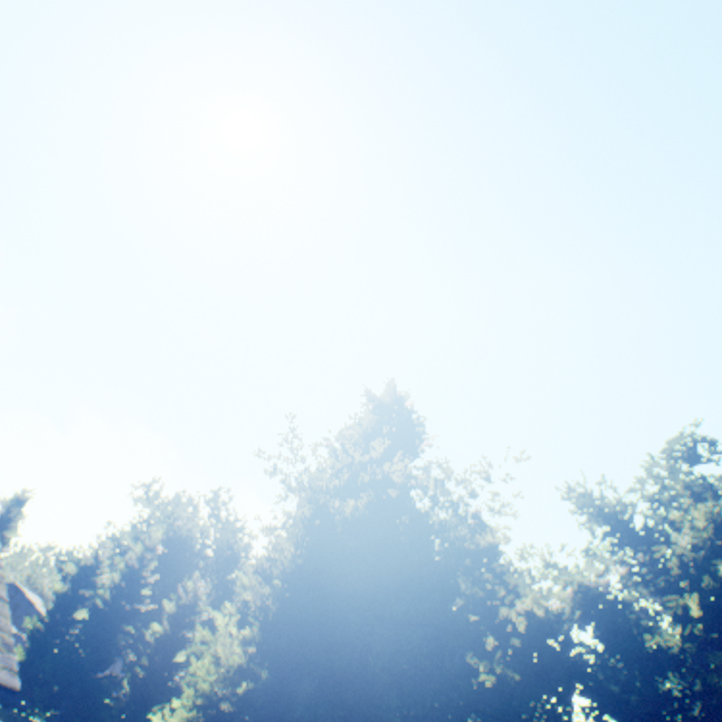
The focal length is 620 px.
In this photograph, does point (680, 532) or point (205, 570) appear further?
point (205, 570)

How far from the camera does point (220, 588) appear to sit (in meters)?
67.7

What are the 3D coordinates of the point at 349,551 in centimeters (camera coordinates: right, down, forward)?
(-72, 908, 3103)

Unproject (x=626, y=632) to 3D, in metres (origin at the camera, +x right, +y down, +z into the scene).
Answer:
(18.26, 18.58, 46.30)

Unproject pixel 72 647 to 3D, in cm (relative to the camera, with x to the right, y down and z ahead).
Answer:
(-2064, 2003, 4459)

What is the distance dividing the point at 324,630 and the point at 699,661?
2878cm

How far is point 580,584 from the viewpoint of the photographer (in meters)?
48.4

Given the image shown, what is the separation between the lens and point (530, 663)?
50185 mm

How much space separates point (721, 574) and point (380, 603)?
2145 cm

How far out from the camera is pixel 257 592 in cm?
3306

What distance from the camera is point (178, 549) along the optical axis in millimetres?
67144

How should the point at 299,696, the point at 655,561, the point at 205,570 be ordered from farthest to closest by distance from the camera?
the point at 205,570 > the point at 655,561 > the point at 299,696

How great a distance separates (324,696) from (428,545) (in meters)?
8.88

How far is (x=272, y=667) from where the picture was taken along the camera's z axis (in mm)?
30110

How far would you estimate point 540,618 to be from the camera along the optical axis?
2047 inches

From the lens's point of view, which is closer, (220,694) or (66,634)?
(220,694)

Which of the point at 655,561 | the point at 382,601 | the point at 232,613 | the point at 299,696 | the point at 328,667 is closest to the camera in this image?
the point at 299,696

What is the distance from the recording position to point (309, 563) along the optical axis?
33.5 m

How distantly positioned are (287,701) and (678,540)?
28403 millimetres

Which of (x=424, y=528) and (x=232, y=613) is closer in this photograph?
(x=424, y=528)

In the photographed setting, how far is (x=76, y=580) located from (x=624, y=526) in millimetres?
41883

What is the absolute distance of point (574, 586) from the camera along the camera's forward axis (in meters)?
50.5

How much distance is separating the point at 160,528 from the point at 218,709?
1606 inches
